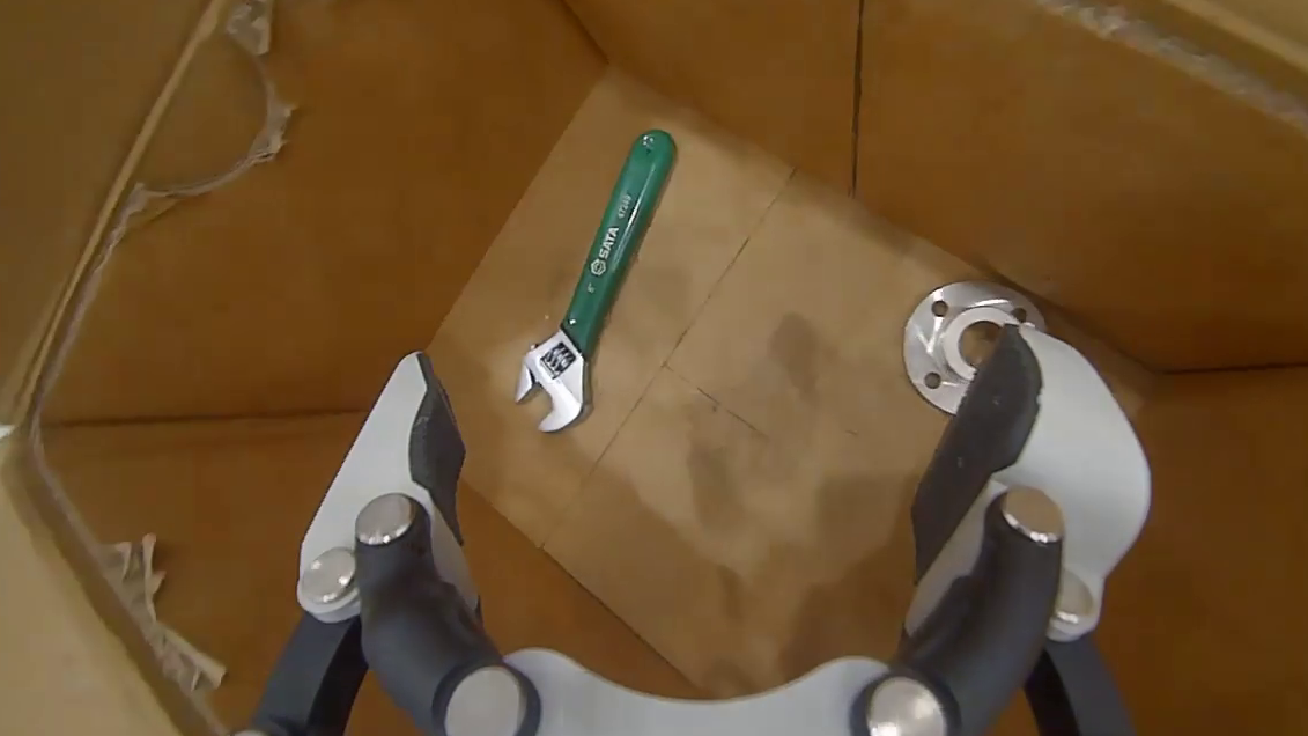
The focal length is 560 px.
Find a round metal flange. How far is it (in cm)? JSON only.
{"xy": [950, 335], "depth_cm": 22.5}
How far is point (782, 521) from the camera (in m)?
0.245
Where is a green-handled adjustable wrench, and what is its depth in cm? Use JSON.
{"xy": [597, 266], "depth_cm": 26.6}
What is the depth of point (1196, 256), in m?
0.130
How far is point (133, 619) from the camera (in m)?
0.133
